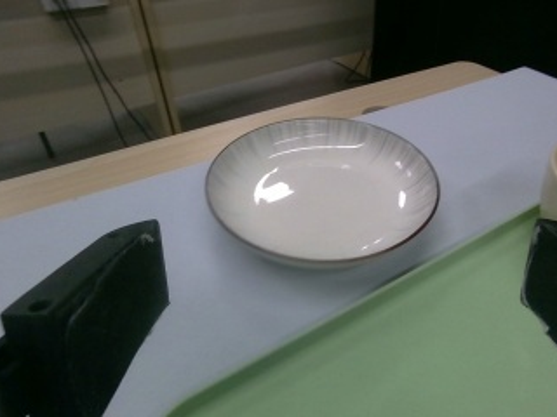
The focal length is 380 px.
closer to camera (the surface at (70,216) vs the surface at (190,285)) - the surface at (190,285)
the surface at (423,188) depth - 290 millimetres
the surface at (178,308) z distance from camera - 249 millimetres
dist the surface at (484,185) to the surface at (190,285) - 263 millimetres
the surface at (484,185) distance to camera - 325 millimetres
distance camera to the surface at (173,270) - 273 millimetres
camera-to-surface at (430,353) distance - 211 millimetres
